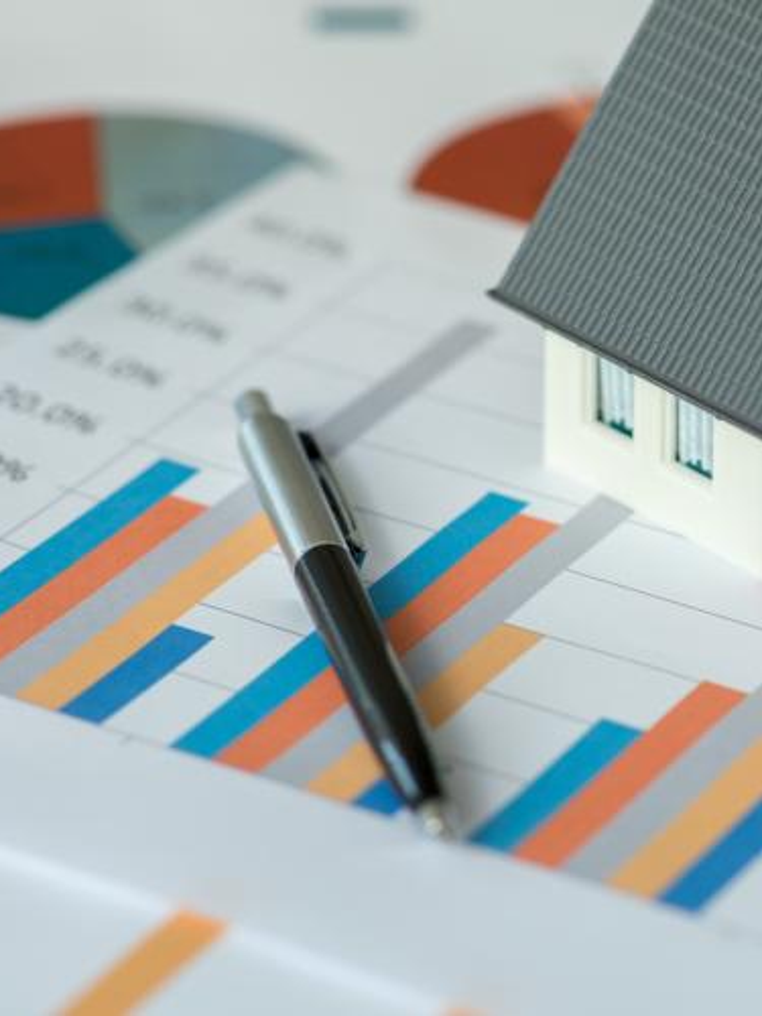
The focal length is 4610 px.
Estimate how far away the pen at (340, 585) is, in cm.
88.1
